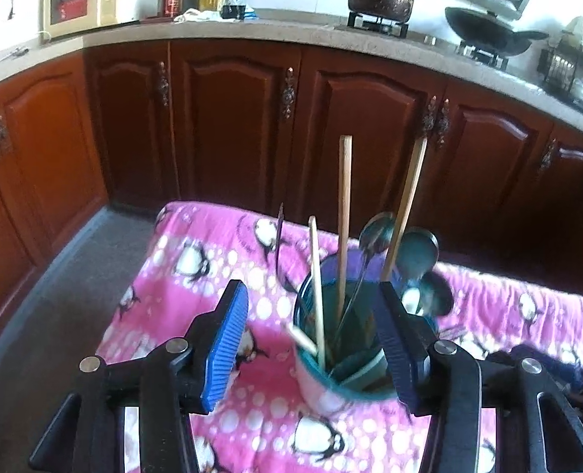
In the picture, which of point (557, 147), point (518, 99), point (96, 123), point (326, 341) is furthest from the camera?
point (96, 123)

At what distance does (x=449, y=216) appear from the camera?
92.5 cm

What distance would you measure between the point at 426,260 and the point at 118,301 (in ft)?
3.284

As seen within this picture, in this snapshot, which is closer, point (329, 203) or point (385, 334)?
point (385, 334)

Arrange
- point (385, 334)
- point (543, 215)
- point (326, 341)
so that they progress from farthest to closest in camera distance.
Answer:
point (543, 215)
point (326, 341)
point (385, 334)

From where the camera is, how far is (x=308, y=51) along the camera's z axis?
2.243ft

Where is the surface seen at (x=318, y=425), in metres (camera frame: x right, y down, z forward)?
(0.024, 0.189, 0.261)

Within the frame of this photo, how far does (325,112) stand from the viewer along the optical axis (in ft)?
2.598

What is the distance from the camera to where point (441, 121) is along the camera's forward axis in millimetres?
731

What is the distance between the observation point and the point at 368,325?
0.258 metres

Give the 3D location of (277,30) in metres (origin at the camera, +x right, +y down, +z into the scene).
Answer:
(-0.042, -0.520, 0.648)

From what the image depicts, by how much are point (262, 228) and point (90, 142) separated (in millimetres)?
993

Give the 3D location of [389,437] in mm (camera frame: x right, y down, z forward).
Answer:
(95, 207, 250)

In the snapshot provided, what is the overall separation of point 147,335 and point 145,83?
2.735ft

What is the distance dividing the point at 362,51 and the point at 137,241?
1041 mm

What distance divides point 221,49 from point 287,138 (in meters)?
0.330

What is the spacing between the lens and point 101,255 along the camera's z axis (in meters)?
1.035

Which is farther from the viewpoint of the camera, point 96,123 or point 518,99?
point 96,123

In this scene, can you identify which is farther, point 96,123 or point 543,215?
point 96,123

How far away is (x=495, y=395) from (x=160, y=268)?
0.388m

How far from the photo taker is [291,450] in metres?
0.238

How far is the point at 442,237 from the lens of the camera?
986 mm

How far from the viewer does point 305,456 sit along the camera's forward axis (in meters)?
0.234
